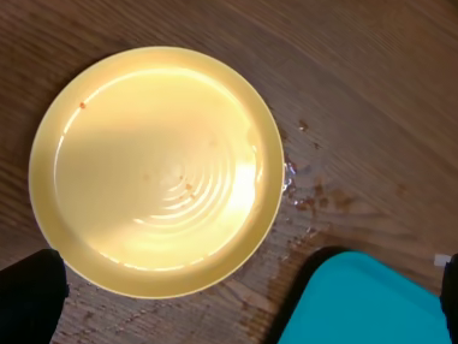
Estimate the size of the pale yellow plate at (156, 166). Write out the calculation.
Physical size ≈ 18.8 cm
Edges: (29, 173), (283, 173)
Size in the image = 283 - 29 = 254 px
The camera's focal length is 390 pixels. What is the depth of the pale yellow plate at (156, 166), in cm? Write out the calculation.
Depth = focal length × physical size / size in the image = 390 × 18.8 / 254 = 28.9 cm
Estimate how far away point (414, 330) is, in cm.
39.8
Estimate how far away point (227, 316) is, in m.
0.331
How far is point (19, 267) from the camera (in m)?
0.080
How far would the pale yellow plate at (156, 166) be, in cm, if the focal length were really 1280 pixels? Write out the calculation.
Depth = focal length × physical size / size in the image = 1280 × 18.8 / 254 = 94.7 cm
